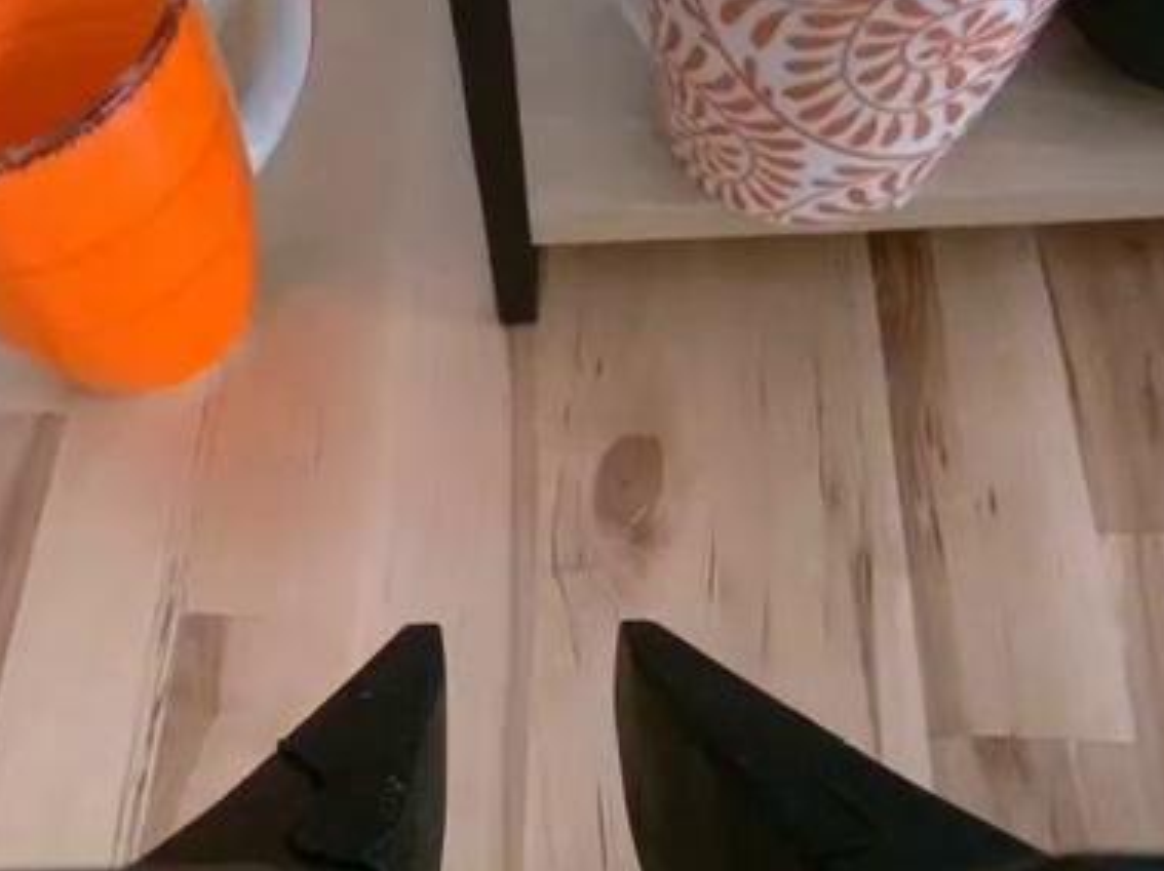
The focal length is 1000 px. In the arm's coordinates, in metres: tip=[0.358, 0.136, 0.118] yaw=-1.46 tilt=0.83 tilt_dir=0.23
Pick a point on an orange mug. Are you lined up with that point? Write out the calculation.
Orange mug: pixel (4, 109)
Where the gripper would land if lowered straight down: (564, 834)
Offset right in the picture ~ -0.127 m
Offset up in the picture ~ 0.162 m
Picture right, in the arm's axes = (cos(yaw), sin(yaw)) = (cos(-1.46), sin(-1.46)) = (0.111, -0.994)
Picture up, in the arm's axes = (-sin(yaw), cos(yaw)) = (0.994, 0.111)
Move = offset right * picture right + offset up * picture up = -0.127 * (0.111, -0.994) + 0.162 * (0.994, 0.111) = (0.147, 0.144) m
Goal = tip + move = (0.358, 0.136) + (0.147, 0.144) = (0.505, 0.280) m
Length of the move = sqrt(0.147**2 + 0.144**2) = 0.206 m
Lined up (within 0.02 m)? 0.206 >= 0.02, so no
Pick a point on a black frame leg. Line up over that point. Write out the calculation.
Black frame leg: pixel (475, 20)
Where the gripper would land if lowered straight down: (564, 834)
Offset right in the picture ~ -0.005 m
Offset up in the picture ~ 0.107 m
Picture right, in the arm's axes = (cos(yaw), sin(yaw)) = (cos(-1.46), sin(-1.46)) = (0.111, -0.994)
Picture up, in the arm's axes = (-sin(yaw), cos(yaw)) = (0.994, 0.111)
Move = offset right * picture right + offset up * picture up = -0.005 * (0.111, -0.994) + 0.107 * (0.994, 0.111) = (0.106, 0.017) m
Goal = tip + move = (0.358, 0.136) + (0.106, 0.017) = (0.464, 0.153) m
Length of the move = sqrt(0.106**2 + 0.017**2) = 0.107 m
Already lined up (within 0.02 m)? 0.107 >= 0.02, so no
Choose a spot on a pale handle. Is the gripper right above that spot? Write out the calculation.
Pale handle: pixel (263, 127)
Where the gripper would land if lowered straight down: (564, 834)
Offset right in the picture ~ -0.065 m
Offset up in the picture ~ 0.161 m
Picture right, in the arm's axes = (cos(yaw), sin(yaw)) = (cos(-1.46), sin(-1.46)) = (0.111, -0.994)
Picture up, in the arm's axes = (-sin(yaw), cos(yaw)) = (0.994, 0.111)
Move = offset right * picture right + offset up * picture up = -0.065 * (0.111, -0.994) + 0.161 * (0.994, 0.111) = (0.153, 0.082) m
Goal = tip + move = (0.358, 0.136) + (0.153, 0.082) = (0.511, 0.218) m
Length of the move = sqrt(0.153**2 + 0.082**2) = 0.174 m
Lined up (within 0.02 m)? 0.174 >= 0.02, so no
